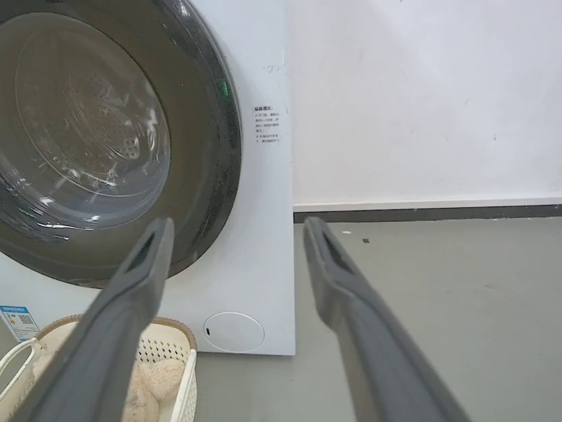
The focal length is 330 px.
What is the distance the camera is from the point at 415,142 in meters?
0.945

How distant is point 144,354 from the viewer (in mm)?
578

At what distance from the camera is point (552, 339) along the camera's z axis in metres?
0.696

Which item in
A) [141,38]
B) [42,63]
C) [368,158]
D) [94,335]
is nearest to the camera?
[94,335]

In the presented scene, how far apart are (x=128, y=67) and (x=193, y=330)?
18.10 inches

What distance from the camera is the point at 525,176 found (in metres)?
1.000

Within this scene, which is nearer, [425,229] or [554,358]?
[554,358]

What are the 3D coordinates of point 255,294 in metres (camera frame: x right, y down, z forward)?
(-0.043, 0.141, 0.553)

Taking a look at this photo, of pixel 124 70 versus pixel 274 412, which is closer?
pixel 124 70

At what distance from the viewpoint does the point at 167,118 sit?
0.394 m

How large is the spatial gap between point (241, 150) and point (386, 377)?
1.147ft

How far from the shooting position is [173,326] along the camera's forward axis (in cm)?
54.6

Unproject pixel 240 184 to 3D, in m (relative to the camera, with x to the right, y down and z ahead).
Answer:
(-0.057, -0.036, 0.453)

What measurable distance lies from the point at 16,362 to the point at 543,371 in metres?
0.931

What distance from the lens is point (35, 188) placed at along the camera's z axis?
48.8cm

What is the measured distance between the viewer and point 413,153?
96.0 cm

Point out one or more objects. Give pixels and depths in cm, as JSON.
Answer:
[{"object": "white washing machine", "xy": [260, 239], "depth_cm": 49.8}]

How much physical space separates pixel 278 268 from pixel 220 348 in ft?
0.761
